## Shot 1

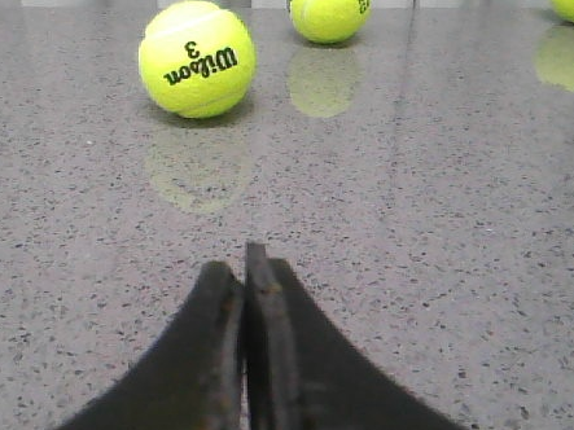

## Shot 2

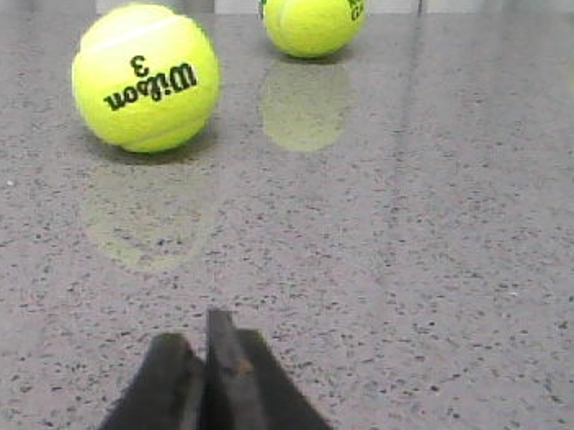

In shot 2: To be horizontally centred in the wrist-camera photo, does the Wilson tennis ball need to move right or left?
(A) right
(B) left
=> A
